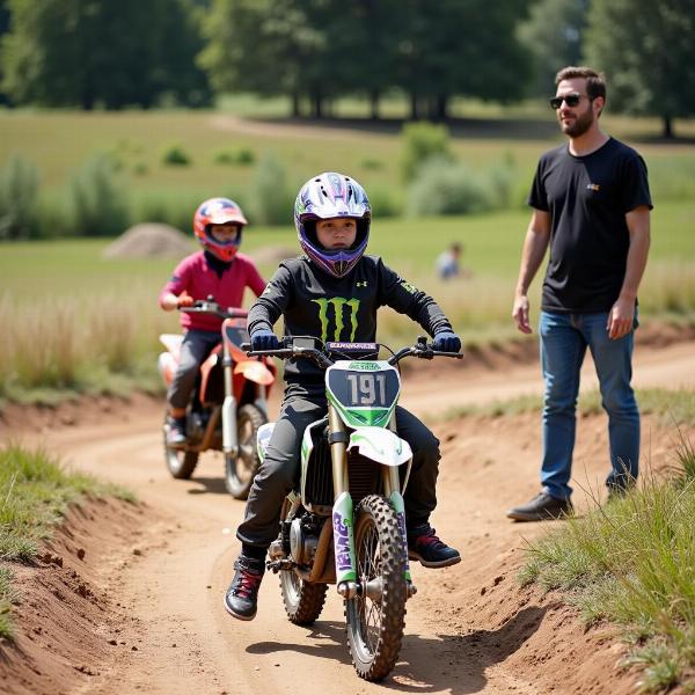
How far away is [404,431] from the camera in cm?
651

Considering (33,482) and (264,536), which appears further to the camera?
(33,482)

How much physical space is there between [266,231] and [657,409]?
43.8m

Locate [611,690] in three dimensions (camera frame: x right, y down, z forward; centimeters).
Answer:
(110, 144, 552)

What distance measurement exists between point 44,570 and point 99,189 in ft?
158

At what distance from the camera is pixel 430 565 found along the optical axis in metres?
6.52

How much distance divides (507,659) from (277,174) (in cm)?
5061

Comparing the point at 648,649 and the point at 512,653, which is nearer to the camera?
the point at 648,649

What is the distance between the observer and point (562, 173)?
336 inches

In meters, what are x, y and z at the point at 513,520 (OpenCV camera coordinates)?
(1.15, 1.20, 9.13)

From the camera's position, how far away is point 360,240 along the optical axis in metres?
6.79

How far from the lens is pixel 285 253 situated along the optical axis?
37.4 meters

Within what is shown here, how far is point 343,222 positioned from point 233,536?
3.38 meters

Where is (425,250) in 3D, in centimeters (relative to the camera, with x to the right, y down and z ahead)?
(257, -318, 4331)

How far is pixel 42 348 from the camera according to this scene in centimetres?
1633

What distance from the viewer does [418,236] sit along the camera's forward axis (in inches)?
1946

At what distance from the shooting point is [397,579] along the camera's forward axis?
5.83 meters

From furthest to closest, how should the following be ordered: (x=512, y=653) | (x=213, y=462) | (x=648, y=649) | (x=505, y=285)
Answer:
(x=505, y=285) → (x=213, y=462) → (x=512, y=653) → (x=648, y=649)

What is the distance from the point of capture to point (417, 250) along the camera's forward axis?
43156 millimetres

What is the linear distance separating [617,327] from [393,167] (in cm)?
6685

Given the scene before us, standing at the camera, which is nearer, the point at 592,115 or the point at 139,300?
the point at 592,115

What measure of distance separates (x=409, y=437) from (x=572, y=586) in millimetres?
1130

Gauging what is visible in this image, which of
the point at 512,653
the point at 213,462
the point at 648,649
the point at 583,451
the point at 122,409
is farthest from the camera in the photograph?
the point at 122,409
